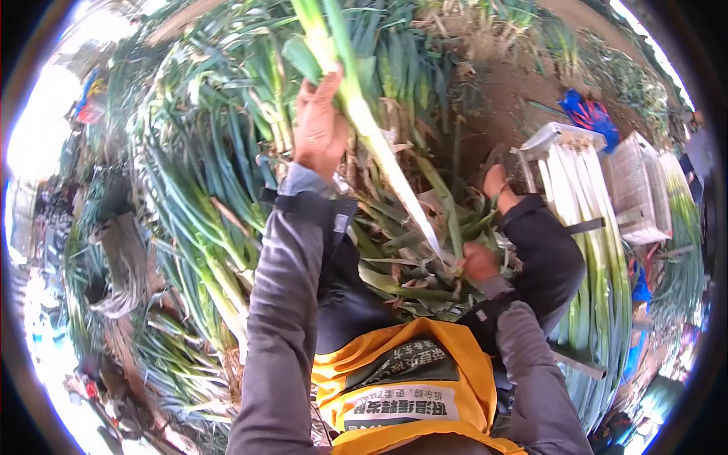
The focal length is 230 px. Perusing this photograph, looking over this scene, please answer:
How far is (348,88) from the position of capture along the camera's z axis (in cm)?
27.0

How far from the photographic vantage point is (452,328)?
0.40 metres

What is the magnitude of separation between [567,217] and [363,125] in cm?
61.0

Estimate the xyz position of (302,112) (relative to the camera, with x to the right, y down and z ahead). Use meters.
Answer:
(-0.077, -0.145, 0.266)

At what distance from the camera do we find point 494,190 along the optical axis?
69.2cm

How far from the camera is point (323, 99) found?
254 millimetres

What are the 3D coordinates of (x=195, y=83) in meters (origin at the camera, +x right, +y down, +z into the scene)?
(-0.752, -0.642, 0.691)

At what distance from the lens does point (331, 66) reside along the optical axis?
241mm

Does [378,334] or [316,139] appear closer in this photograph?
[316,139]

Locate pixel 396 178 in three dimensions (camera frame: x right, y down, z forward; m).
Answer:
(0.058, -0.083, 0.393)

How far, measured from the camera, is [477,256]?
18.94 inches

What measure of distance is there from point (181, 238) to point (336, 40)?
0.77m

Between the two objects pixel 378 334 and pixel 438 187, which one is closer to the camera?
pixel 378 334

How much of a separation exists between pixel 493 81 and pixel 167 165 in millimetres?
1478

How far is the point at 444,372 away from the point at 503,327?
14.9 cm

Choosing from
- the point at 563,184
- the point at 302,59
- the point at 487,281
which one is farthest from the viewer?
the point at 563,184

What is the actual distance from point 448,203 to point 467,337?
39.6 cm

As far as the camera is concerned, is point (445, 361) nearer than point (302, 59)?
No

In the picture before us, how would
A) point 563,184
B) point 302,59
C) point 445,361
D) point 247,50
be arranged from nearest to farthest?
point 302,59, point 445,361, point 563,184, point 247,50

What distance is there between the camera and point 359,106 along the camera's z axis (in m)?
0.29

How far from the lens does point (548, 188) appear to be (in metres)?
0.54

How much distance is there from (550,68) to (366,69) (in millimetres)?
1465

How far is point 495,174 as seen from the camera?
0.70 meters
